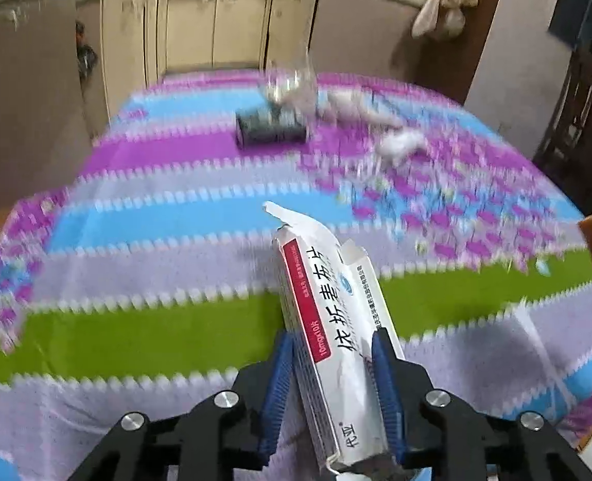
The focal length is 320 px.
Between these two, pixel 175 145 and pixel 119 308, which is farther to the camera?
pixel 175 145

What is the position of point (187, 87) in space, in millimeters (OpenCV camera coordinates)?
(-174, -238, 432)

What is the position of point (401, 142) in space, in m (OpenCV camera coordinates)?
(0.105, -0.101, 0.297)

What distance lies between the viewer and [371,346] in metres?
0.11

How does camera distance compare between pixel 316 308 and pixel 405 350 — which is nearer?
pixel 316 308

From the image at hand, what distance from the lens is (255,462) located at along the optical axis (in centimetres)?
6.1

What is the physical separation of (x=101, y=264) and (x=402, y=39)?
1.38 meters

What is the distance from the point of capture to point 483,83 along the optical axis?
0.99m

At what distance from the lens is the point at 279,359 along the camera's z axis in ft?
0.32

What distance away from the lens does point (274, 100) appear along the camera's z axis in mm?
348

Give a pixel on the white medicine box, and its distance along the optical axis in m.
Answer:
(331, 316), 0.114 m

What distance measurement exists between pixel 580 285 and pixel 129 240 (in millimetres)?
382

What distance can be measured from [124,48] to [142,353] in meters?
1.59

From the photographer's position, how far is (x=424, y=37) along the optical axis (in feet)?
3.56

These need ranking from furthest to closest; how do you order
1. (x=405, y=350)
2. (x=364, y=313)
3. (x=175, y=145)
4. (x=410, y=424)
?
(x=175, y=145) > (x=405, y=350) > (x=364, y=313) > (x=410, y=424)

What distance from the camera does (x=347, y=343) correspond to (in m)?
0.11

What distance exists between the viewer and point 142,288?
16.9 cm

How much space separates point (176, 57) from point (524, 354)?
287.1 centimetres
